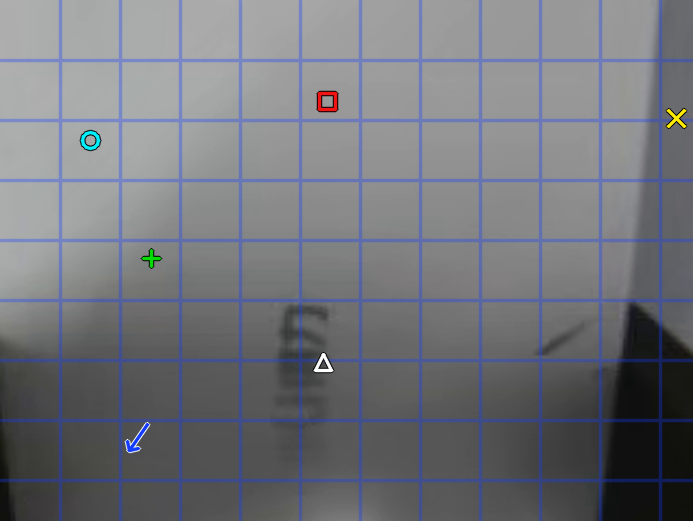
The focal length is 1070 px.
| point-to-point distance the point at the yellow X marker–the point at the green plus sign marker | 6.4 cm |
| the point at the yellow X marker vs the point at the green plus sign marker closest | the point at the green plus sign marker |
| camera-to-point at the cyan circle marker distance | 9.2 cm |
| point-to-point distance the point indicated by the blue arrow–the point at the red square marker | 4.1 cm |
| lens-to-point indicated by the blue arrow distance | 10.7 cm |
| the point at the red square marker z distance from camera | 9.1 cm |
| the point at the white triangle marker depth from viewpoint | 10.2 cm |
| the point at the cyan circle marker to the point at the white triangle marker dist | 3.0 cm |
